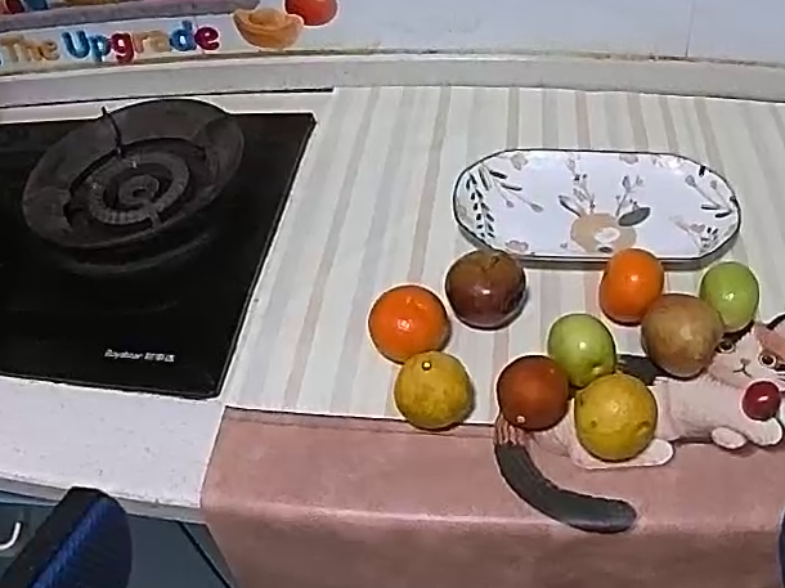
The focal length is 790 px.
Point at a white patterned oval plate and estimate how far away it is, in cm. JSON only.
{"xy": [597, 206], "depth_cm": 77.0}
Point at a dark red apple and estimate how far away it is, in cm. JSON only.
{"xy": [484, 284], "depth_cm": 64.2}
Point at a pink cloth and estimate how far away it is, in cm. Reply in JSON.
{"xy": [449, 520], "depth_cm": 54.6}
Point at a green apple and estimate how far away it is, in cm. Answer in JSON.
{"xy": [581, 350], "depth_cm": 59.4}
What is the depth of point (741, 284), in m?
0.64
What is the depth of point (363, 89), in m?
0.94
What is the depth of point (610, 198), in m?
0.78
